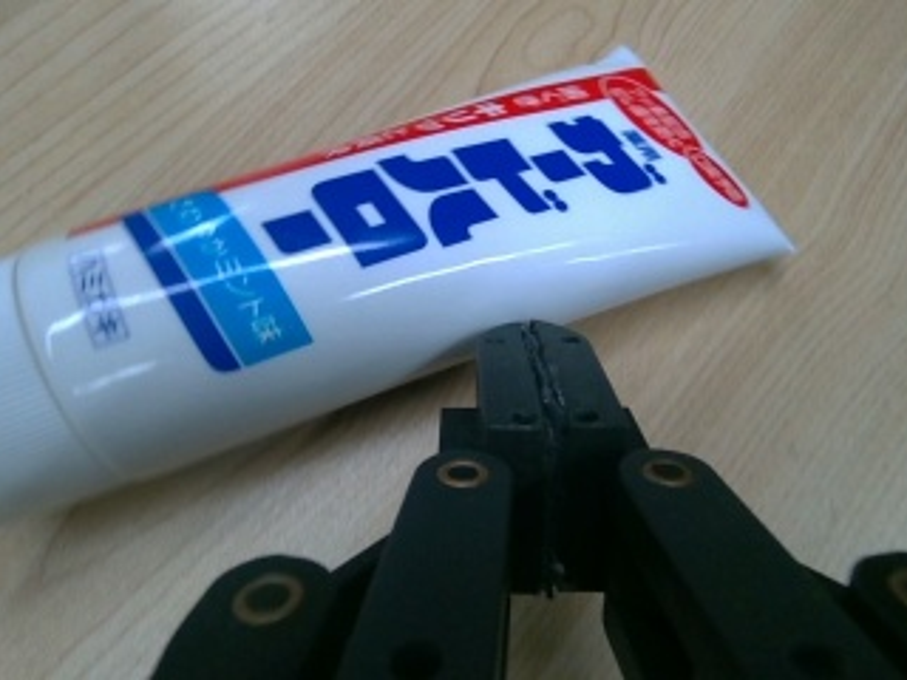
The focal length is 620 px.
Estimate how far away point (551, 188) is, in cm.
11.4
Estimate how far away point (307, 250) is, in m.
0.097
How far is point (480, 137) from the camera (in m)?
0.117
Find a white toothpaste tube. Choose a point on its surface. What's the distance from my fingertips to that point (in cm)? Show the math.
Where the fingertips would meet: pixel (514, 381), depth ≈ 11.4 cm
White toothpaste tube: pixel (216, 315), depth ≈ 9.2 cm
Forward = object depth − fingertip depth = 9.2 − 11.4 = -2.2 cm
Right of the fingertips ≈ -4.7 cm
Down from the fingertips ≈ -1.1 cm
Straight-line distance = √(forward² + right² + down²) = √((-2.2)² + (-4.7)² + (-1.1)²) = 5.3 cm
